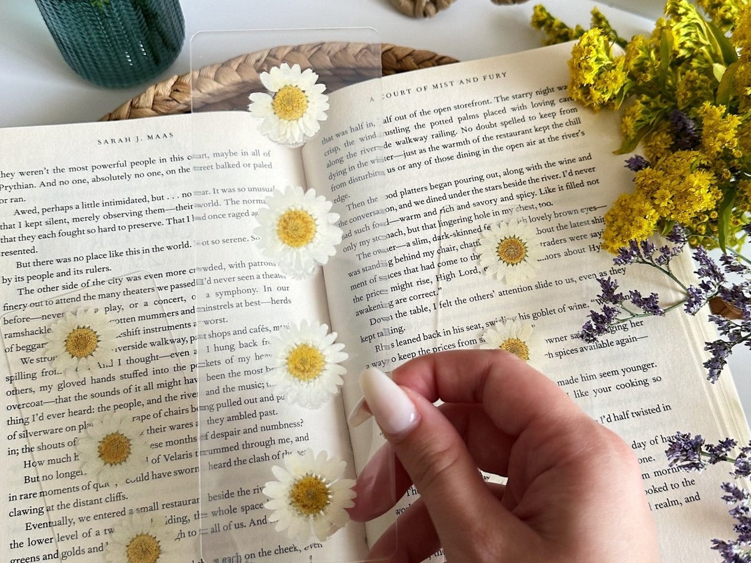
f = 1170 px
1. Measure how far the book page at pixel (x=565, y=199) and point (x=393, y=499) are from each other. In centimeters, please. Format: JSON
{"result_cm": 13.8}
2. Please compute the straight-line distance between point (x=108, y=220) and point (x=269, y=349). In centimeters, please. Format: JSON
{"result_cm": 8.6}
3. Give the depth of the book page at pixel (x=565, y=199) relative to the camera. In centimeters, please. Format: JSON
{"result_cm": 46.1}
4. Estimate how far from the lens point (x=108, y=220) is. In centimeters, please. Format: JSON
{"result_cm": 45.1}
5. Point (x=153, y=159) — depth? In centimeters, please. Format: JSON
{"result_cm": 45.8}
